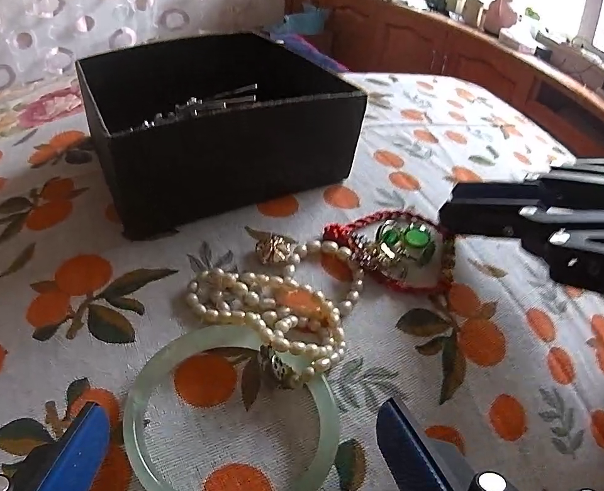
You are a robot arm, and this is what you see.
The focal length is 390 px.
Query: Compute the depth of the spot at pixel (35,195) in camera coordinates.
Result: 18.6 centimetres
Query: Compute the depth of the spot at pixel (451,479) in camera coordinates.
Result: 6.9 centimetres
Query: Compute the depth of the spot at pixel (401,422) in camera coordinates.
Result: 9.4 centimetres
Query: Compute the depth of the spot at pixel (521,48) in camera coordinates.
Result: 112.8 centimetres
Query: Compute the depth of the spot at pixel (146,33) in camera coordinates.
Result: 169.6 centimetres
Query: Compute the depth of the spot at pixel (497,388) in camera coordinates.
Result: 14.2 centimetres
